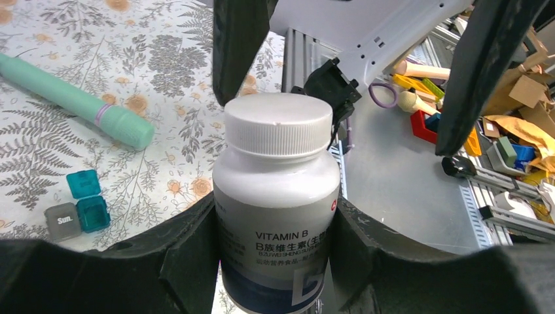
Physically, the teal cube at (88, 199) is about 0.070 m in length.
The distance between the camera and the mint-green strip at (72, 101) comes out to 0.375 m.
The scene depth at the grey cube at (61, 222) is 0.309 m.
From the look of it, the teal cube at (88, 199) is 0.328 m from the camera.
